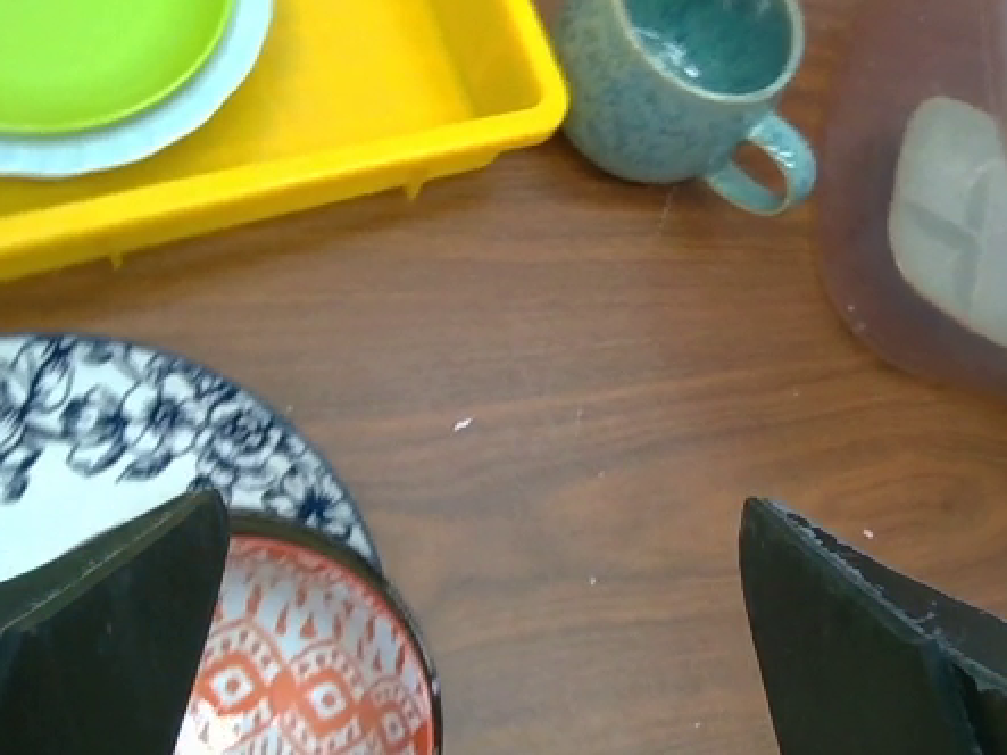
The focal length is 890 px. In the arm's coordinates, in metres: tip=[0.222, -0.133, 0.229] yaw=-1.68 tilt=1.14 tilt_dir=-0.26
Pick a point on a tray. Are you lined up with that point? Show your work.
Tray: at (405, 69)
Where the gripper would land if lowered vertically: (369, 563)
Error right in the image: about 0.020 m
Error up in the image: about 0.232 m
Image right, in the arm's axes = (cos(yaw), sin(yaw)) = (cos(-1.68), sin(-1.68)) = (-0.109, -0.994)
Image up, in the arm's axes = (-sin(yaw), cos(yaw)) = (0.994, -0.109)
Move = error right * image right + error up * image up = 0.020 * (-0.109, -0.994) + 0.232 * (0.994, -0.109) = (0.228, -0.045) m
Goal = tip + move = (0.222, -0.133) + (0.228, -0.045) = (0.450, -0.178) m
Distance to move = sqrt(0.228^2 + (-0.045)^2) = 0.232 m
Lined up (within 0.02 m)? 0.232 >= 0.02, so no
